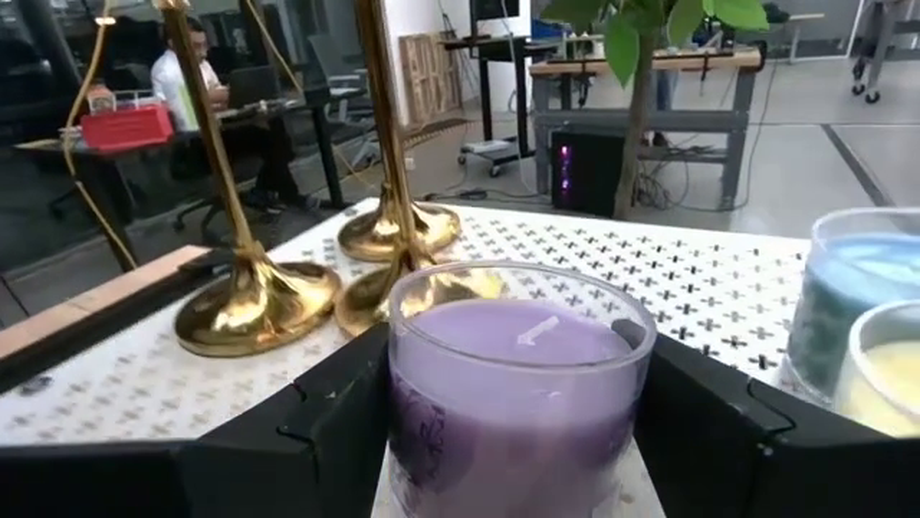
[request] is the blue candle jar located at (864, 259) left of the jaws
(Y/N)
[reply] N
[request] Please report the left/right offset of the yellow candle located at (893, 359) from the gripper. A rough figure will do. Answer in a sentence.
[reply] To line the gripper up with the yellow candle located at (893, 359), it needs to move 7 centimeters right.
